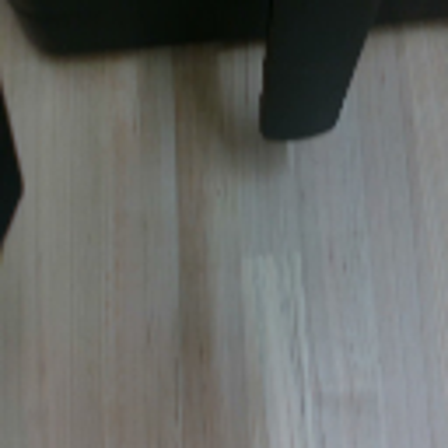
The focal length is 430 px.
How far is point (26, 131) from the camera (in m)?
0.25
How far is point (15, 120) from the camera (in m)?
0.25
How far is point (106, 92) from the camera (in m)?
0.25
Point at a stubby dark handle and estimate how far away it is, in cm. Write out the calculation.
Pixel: (313, 75)
Endpoints: (264, 62), (350, 73)
Size in pixels = √((350 - 264)² + (73 - 62)²) = 87 px
Actual size ≈ 3.5 cm
Distance from the camera = focal length × actual size / size in pixels = 430 × 3.5 / 87 = 17.3 cm
